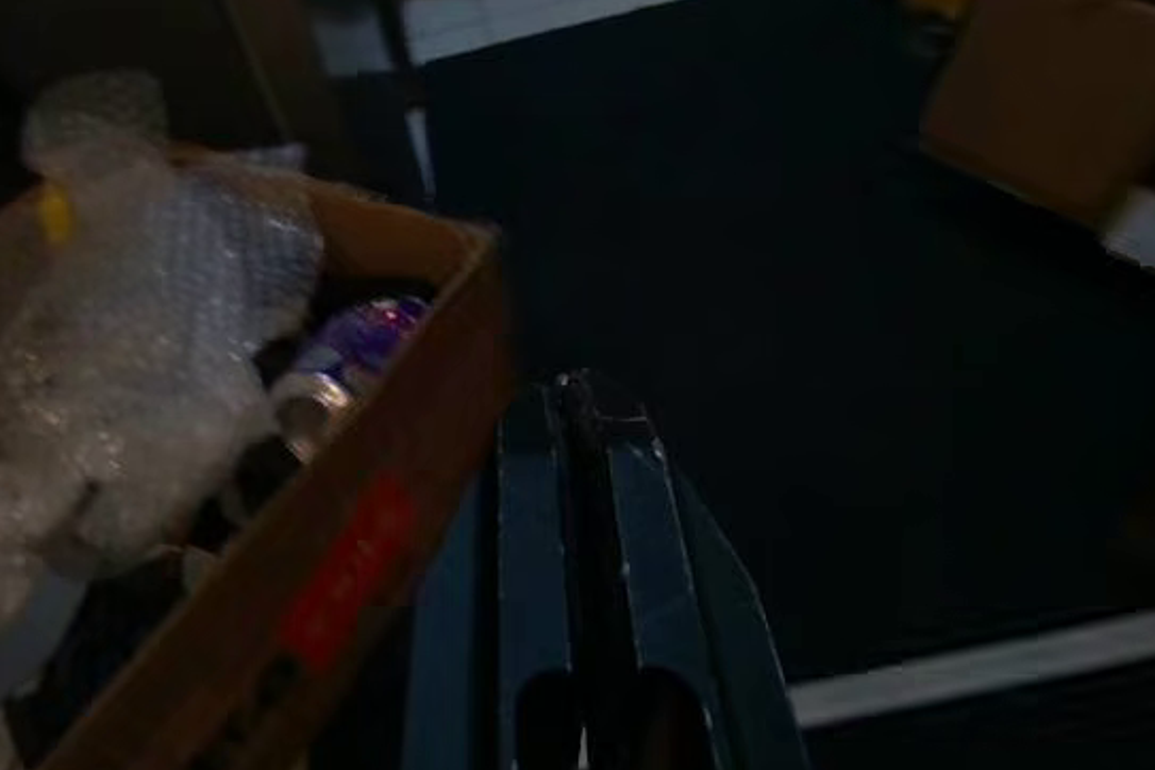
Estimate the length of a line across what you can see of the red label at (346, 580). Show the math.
Actual size ≈ 9.0 cm
Opposite edges: (298, 654), (405, 491)
Size in the image = √((405 − 298)² + (654 − 491)²) = 195 px
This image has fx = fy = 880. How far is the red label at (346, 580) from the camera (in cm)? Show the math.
Depth = focal length × actual size / size in the image = 880 × 9.0 / 195 = 40.6 cm
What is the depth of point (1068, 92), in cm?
93.0
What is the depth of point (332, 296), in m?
0.531
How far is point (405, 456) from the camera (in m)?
0.430
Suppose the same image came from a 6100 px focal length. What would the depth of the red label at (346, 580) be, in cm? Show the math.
Depth = focal length × actual size / size in the image = 6100 × 9.0 / 195 = 281.5 cm
